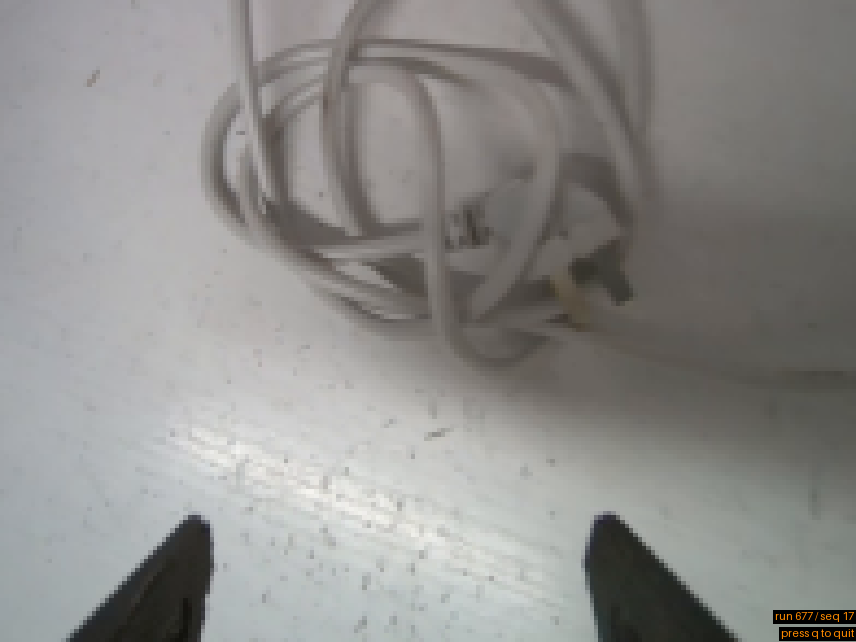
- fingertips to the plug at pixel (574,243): 86 millimetres
